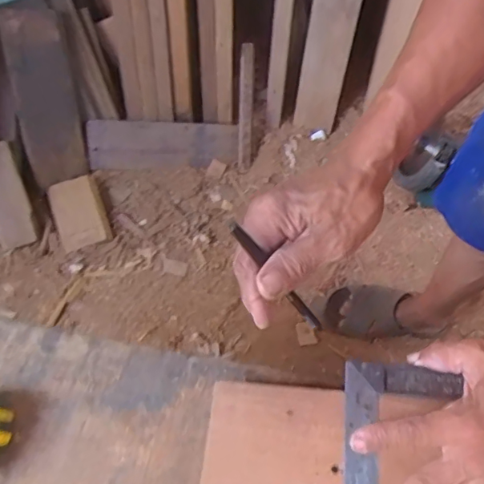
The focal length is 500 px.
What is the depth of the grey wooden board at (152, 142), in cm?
124.1
